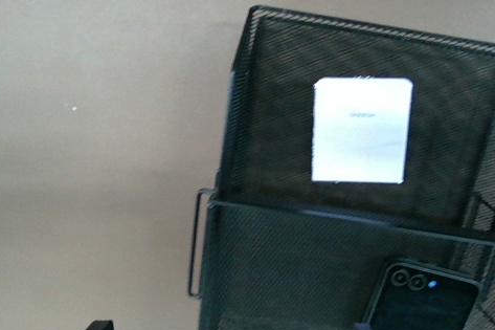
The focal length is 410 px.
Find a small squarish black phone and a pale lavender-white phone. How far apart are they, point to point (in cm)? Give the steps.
Small squarish black phone: at (419, 316), depth: about 30.3 cm
Pale lavender-white phone: at (363, 129), depth: about 32.1 cm
Offset across the image: about 14.8 cm
Depth offset = 32.1 - 30.3 = 1.8 cm
Distance = sqrt(offset across the image^2 + depth offset^2) = sqrt(14.8^2 + 1.8^2) = 14.9 cm
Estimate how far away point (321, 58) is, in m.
0.387
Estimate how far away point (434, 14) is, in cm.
37.1
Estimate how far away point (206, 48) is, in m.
0.390
